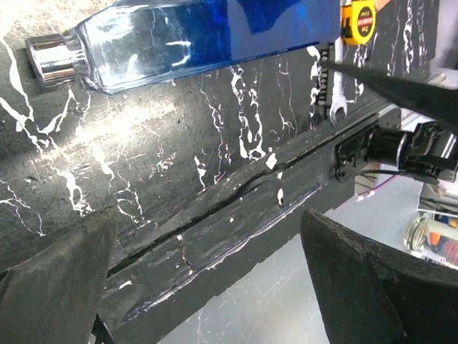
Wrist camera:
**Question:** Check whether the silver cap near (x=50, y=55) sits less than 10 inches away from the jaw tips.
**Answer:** Yes

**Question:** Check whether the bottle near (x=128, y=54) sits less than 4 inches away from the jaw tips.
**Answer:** No

